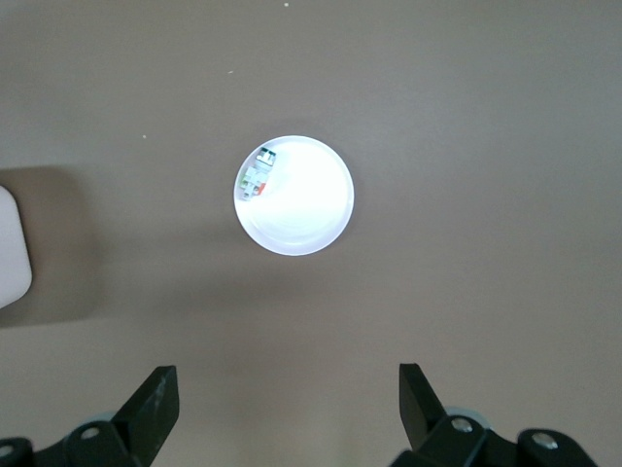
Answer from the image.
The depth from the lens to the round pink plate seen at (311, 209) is 597 mm.
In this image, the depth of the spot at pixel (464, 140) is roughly 582 mm.
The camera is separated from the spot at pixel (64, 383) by 645 mm.
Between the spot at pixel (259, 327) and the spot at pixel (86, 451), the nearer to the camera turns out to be the spot at pixel (86, 451).
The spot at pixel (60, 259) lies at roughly 613 mm from the camera.
